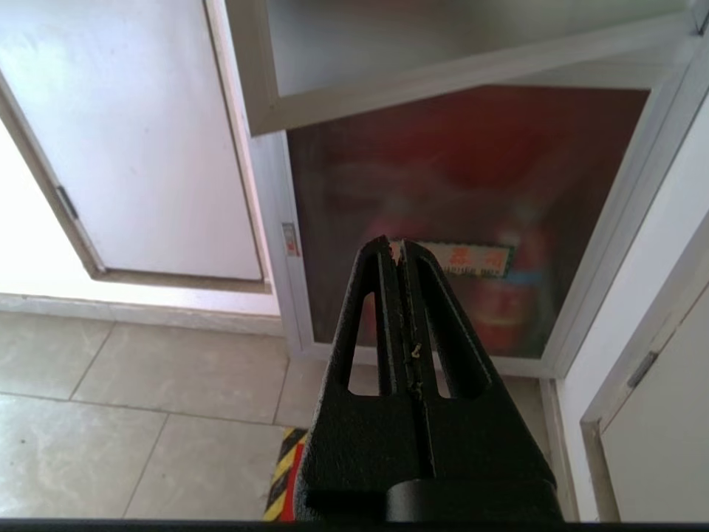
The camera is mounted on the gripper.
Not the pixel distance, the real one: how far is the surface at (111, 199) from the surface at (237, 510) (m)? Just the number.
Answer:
0.847
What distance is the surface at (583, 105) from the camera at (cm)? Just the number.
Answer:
72.1
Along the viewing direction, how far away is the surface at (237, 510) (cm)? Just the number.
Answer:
115.3
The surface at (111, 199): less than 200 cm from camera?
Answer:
yep
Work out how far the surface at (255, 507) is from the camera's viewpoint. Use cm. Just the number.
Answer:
115.6
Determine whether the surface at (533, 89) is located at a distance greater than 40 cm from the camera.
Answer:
yep
